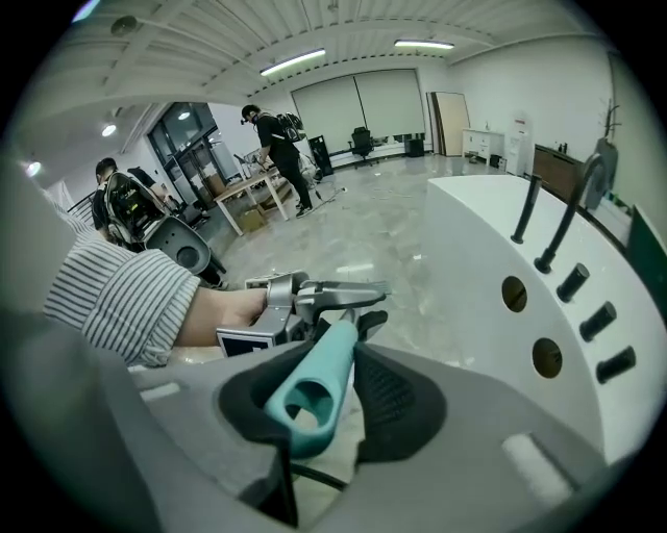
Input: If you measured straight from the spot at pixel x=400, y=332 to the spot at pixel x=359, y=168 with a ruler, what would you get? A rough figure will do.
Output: 13 ft
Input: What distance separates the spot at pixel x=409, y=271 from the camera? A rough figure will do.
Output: 3 ft
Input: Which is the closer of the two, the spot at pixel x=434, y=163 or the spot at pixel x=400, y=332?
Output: the spot at pixel x=400, y=332
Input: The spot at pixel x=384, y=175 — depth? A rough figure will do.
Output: 9 ft
